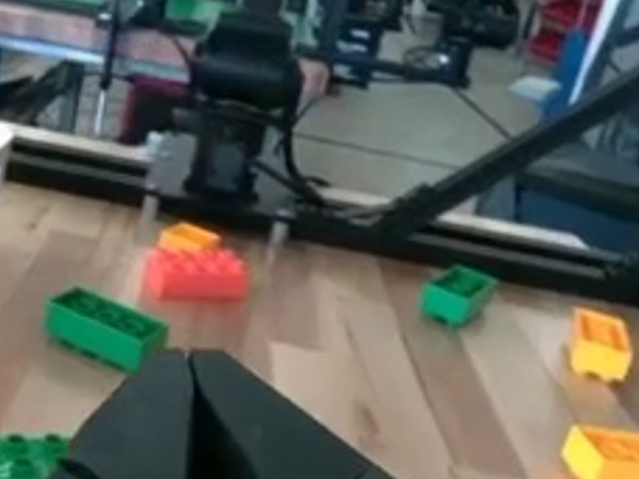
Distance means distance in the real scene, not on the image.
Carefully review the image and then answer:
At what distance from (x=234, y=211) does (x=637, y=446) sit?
34.4 centimetres

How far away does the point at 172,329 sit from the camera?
1.802 ft

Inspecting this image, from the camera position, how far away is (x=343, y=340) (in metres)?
0.595

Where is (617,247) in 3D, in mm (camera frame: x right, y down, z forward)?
(252, 7, 866)

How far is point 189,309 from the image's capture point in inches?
22.90

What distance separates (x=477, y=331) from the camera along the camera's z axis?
66.7cm

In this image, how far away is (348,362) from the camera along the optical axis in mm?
567

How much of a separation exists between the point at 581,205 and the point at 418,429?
0.682m

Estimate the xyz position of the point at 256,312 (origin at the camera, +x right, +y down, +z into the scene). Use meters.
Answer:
(-0.043, 0.048, 0.604)

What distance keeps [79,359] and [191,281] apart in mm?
130

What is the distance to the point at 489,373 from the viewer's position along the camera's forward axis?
0.606 m

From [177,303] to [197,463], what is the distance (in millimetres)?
503

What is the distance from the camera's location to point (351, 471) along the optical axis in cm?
7.7

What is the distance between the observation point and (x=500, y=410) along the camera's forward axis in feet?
1.832

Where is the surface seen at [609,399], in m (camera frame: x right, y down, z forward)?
(0.174, 0.099, 0.614)

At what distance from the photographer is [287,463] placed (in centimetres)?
7.7

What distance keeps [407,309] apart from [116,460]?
0.601m
